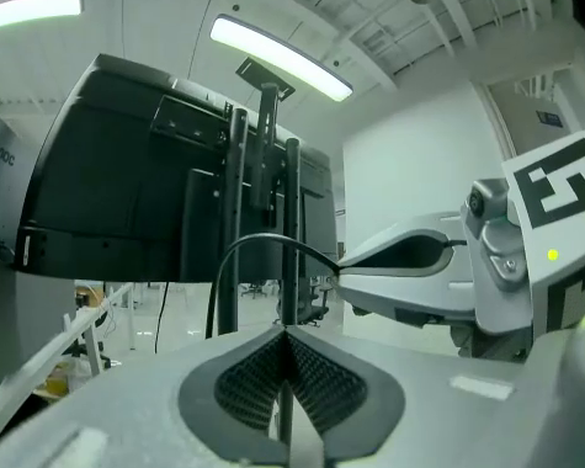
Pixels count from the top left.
Which is more close to camera, the spot at pixel column 312, row 238 or the spot at pixel column 246, row 90? The spot at pixel column 312, row 238 is closer to the camera.
Give me the depth of the spot at pixel column 304, row 102. It's about 1.919 metres away.
What is the depth value of the spot at pixel column 437, row 298? It's about 0.087 metres away.
Which one is farther, camera-wise: the spot at pixel column 399, row 251 or the spot at pixel column 168, row 78? The spot at pixel column 168, row 78.
